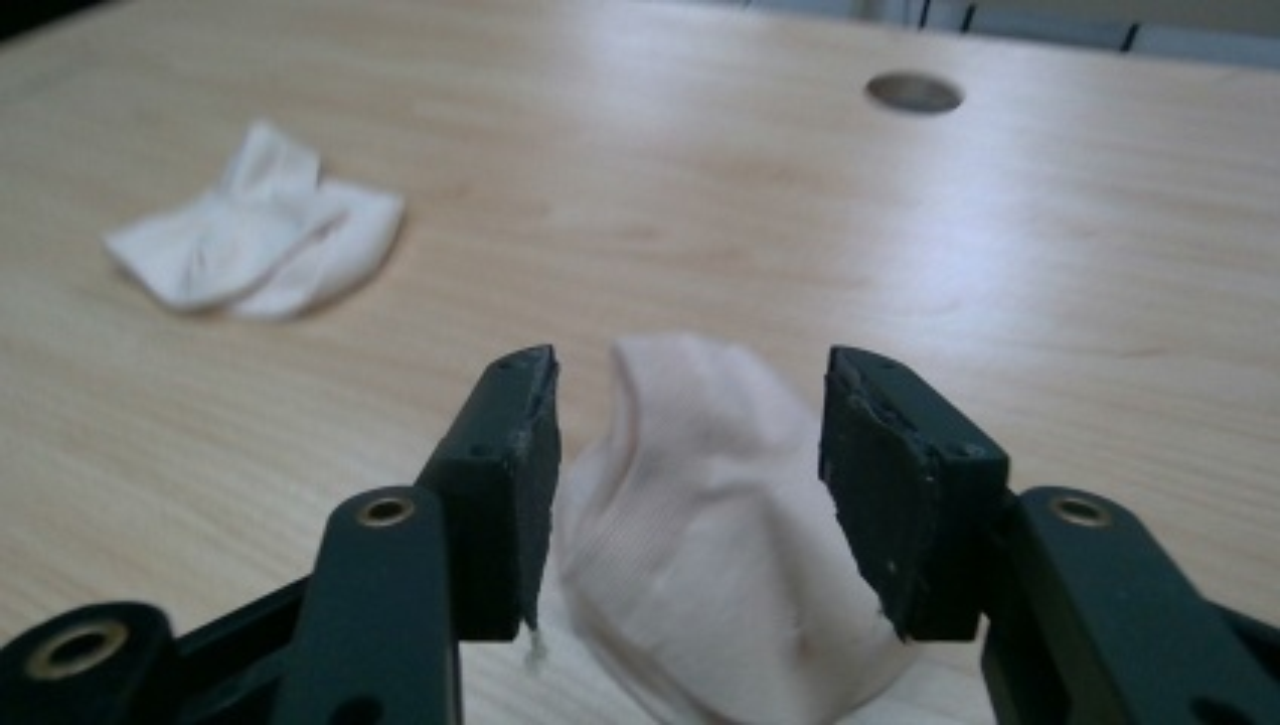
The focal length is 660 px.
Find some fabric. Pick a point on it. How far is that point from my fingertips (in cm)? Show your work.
Where the fingertips would meet: at (690, 412), depth: about 11.2 cm
Fabric: at (282, 234), depth: about 25.5 cm
Forward = object depth - fingertip depth = 25.5 - 11.2 = 14.3 cm
Right of the fingertips: about -14.8 cm
Down from the fingertips: about -5.9 cm
Total distance = sqrt(forward^2 + right^2 + down^2) = sqrt(14.3^2 + (-14.8)^2 + (-5.9)^2) = 21.4 cm
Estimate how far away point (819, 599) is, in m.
0.155
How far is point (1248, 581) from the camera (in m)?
0.164
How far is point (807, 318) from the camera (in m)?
0.232
